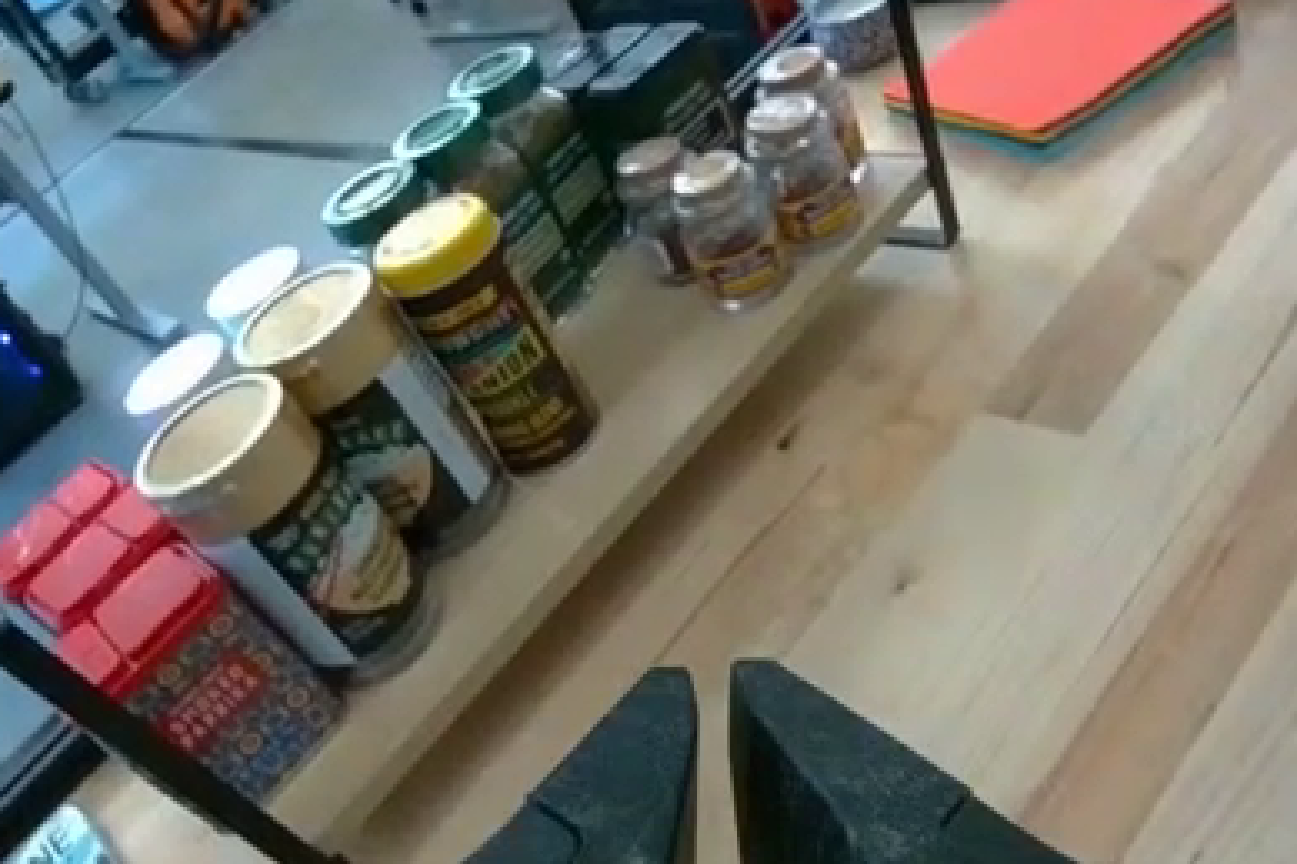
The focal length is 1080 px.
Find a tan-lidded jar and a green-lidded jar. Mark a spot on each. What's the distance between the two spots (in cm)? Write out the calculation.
Tan-lidded jar: at (245, 478), depth ≈ 34.7 cm
Green-lidded jar: at (451, 148), depth ≈ 46.4 cm
Offset in the image plane ≈ 15.6 cm
Depth offset = 46.4 - 34.7 = 11.7 cm
Straight-line distance = √(offset in the image plane² + depth offset²) = √(15.6² + 11.7²) = 19.5 cm
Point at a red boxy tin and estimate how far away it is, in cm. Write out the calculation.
Location: (178, 652)
Edge pixels: (114, 590), (291, 767)
Apparent size = √((291 - 114)² + (767 - 590)²) = 250 px
True size ≈ 8.8 cm
Distance from the camera = focal length · true size / apparent size = 1080 · 8.8 / 250 = 38.0 cm
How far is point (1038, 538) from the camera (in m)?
0.384
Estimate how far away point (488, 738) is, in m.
0.432
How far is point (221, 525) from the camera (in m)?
0.351
